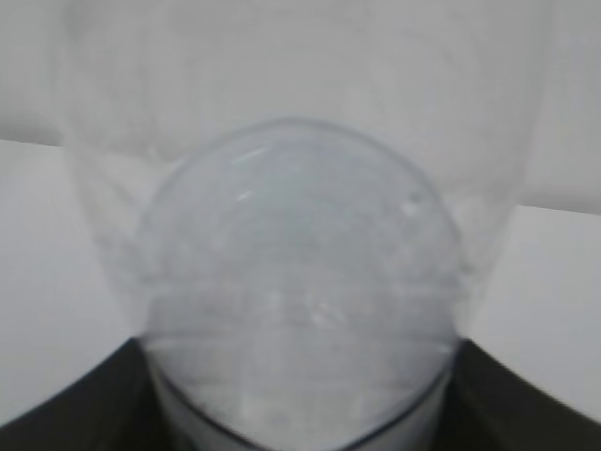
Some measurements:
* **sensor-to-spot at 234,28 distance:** 13.8 in.
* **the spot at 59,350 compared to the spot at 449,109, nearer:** The spot at 59,350.
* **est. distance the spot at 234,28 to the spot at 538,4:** 8.0 in.
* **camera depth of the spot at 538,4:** 12.4 in.
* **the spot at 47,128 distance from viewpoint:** 17.2 in.
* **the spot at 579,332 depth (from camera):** 12.2 in.
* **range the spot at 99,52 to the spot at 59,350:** 8.9 in.
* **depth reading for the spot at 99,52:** 14.8 in.
